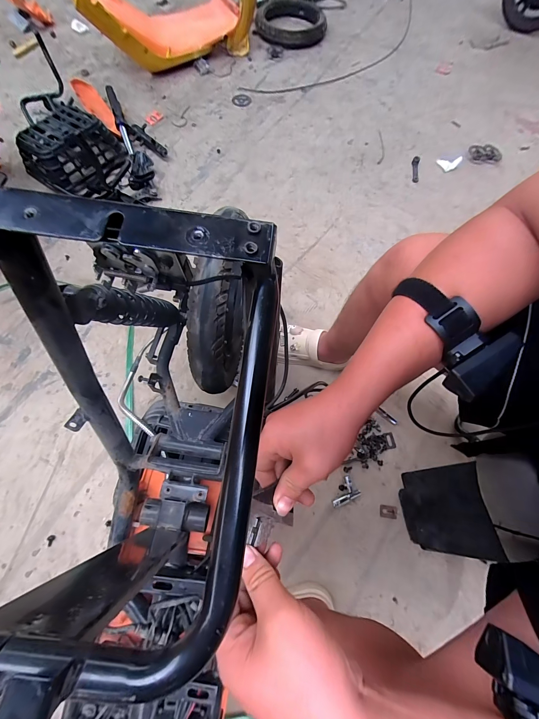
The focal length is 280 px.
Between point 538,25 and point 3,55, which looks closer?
point 3,55

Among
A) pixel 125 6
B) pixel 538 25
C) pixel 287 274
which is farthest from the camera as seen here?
pixel 538 25

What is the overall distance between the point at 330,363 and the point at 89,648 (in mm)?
717

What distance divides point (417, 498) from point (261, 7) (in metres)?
2.157

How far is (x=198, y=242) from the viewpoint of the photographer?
0.181 m

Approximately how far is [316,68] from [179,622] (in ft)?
6.495

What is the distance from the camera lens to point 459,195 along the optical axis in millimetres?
1097

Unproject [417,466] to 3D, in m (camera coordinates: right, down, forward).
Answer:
(0.392, 0.283, 0.743)

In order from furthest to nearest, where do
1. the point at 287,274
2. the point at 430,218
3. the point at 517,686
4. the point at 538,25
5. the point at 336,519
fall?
the point at 538,25 > the point at 430,218 > the point at 287,274 > the point at 336,519 > the point at 517,686

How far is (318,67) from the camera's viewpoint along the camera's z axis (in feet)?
4.263

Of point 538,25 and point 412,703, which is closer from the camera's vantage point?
point 412,703

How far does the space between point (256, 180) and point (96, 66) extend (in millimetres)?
968

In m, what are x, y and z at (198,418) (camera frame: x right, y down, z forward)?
(-0.123, 0.103, 0.491)

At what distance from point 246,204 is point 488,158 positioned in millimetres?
1045

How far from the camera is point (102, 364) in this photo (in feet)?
2.694

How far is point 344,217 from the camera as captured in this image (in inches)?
40.19

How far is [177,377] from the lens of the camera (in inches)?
32.01

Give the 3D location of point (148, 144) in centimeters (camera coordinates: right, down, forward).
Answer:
(-45.9, -81.7, 106.7)

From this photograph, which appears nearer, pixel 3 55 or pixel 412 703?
pixel 412 703

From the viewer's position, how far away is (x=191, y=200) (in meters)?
1.018

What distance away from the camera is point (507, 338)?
10.01 inches

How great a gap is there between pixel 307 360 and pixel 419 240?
48.9 cm

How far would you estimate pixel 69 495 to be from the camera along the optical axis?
27.75 inches
